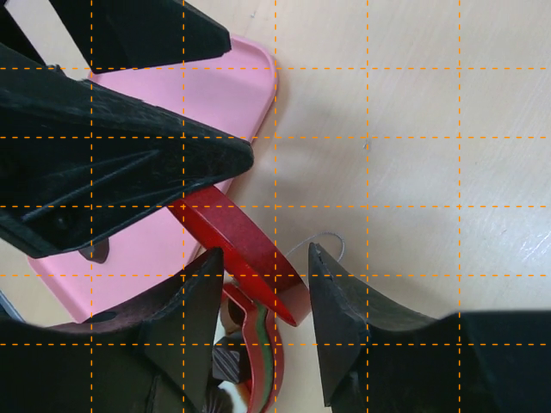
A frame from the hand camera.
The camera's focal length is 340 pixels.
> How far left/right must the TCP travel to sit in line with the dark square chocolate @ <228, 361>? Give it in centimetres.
Left 2.8 centimeters
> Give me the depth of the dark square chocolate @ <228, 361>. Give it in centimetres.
23.0 centimeters
